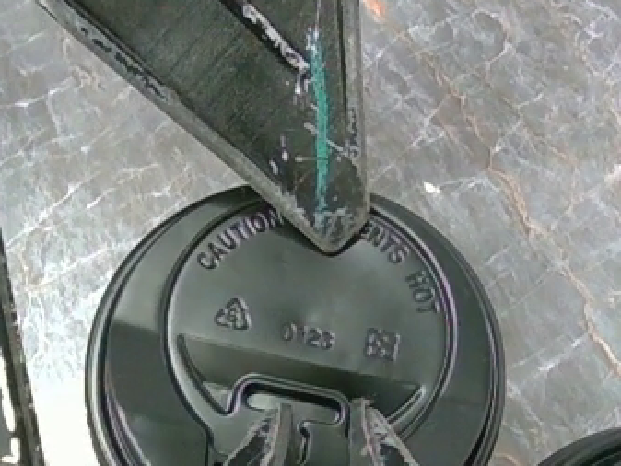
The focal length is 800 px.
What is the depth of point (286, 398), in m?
0.16
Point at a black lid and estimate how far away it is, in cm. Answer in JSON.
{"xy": [244, 323], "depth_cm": 16.6}
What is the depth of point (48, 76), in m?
0.32
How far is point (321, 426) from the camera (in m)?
0.16
